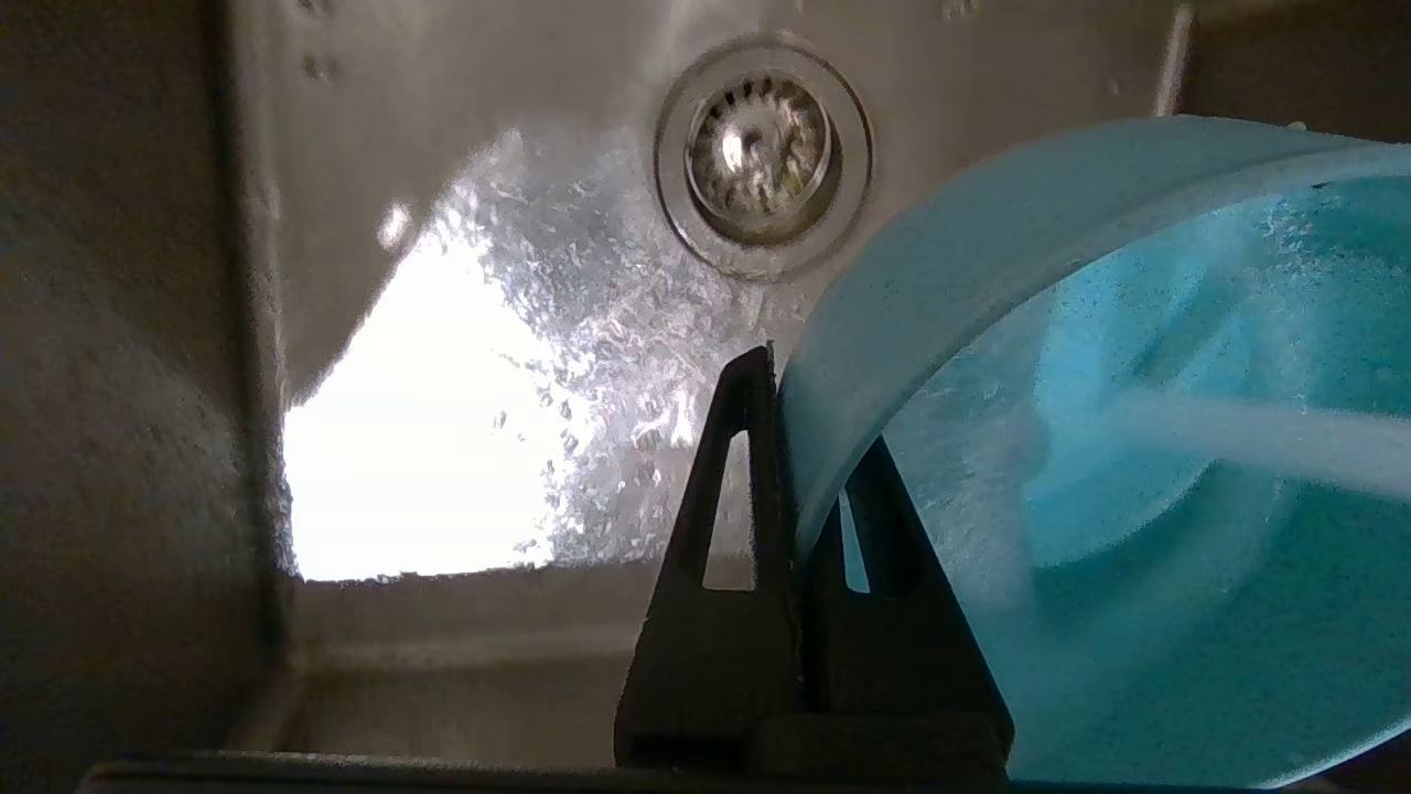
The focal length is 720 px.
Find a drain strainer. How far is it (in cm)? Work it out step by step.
Location: (762, 136)
Edges: (713, 265), (808, 55)
Size in pixels = sqrt((808 - 713)^2 + (265 - 55)^2) = 230 px
Actual size ≈ 11.5 cm
Distance = focal length * actual size / size in pixels = 720 * 11.5 / 230 = 36.0 cm
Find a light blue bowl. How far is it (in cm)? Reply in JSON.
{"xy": [1149, 439], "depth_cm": 15.0}
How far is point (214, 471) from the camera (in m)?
0.295
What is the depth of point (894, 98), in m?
0.377
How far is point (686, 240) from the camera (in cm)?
37.4
